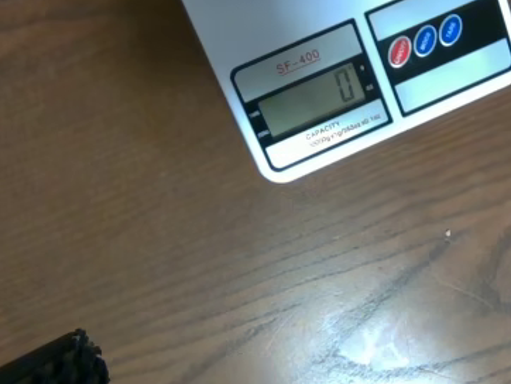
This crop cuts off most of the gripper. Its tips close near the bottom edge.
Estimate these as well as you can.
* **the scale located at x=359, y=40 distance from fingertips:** 18 centimeters.
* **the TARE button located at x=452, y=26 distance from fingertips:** 20 centimeters.
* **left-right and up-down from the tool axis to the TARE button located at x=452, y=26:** Right 7 centimeters and up 5 centimeters.
